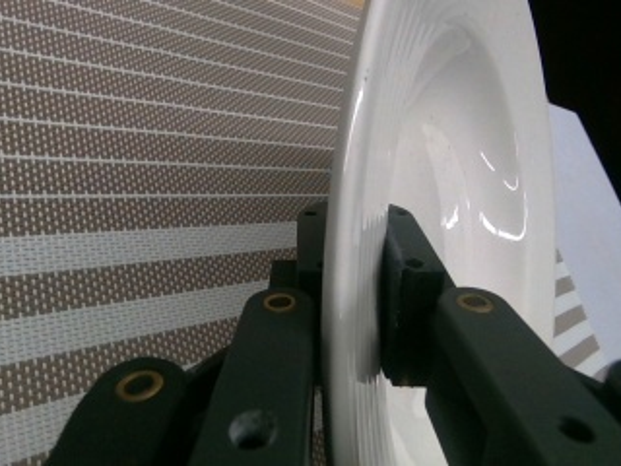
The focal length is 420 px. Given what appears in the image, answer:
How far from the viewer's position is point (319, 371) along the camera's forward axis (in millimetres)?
74

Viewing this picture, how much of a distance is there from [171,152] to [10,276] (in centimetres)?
6.7

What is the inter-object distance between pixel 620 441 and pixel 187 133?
15.5cm

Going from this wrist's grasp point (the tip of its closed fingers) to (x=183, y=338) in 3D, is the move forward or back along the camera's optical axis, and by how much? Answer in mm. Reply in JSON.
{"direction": "forward", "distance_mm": 21}

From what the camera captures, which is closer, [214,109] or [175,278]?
[175,278]

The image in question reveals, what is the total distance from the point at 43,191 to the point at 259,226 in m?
0.073

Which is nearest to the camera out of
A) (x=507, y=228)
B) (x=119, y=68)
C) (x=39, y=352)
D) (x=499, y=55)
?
(x=39, y=352)

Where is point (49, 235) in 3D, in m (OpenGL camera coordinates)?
(-0.075, -0.001, -0.121)

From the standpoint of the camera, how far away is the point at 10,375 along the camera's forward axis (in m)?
0.104

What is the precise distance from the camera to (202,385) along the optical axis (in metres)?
0.066

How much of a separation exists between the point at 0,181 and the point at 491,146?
0.186 metres

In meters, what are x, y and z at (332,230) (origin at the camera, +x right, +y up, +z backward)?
(0.004, 0.001, -0.076)

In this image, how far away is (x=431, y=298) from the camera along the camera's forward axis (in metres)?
0.079

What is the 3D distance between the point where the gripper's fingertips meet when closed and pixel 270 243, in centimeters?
6.1

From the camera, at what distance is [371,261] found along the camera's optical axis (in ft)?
0.275

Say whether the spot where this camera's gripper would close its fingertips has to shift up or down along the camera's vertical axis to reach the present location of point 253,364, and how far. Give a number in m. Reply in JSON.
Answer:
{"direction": "down", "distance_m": 0.017}

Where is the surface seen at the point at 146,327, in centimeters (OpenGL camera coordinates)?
(-5.0, -2.9, -12.7)

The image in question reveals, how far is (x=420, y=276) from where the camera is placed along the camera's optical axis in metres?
0.078

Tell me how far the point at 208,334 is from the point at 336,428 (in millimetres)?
79

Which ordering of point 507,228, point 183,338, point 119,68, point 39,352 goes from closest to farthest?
point 39,352
point 183,338
point 119,68
point 507,228

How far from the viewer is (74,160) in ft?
0.436

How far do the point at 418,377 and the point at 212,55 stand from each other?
16.2cm

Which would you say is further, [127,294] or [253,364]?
[127,294]

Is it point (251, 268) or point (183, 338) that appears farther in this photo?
point (251, 268)

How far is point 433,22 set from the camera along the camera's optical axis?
14.6 centimetres

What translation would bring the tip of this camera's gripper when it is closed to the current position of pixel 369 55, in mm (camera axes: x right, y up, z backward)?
(2, 36, 31)

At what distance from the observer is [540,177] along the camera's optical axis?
20.4 centimetres
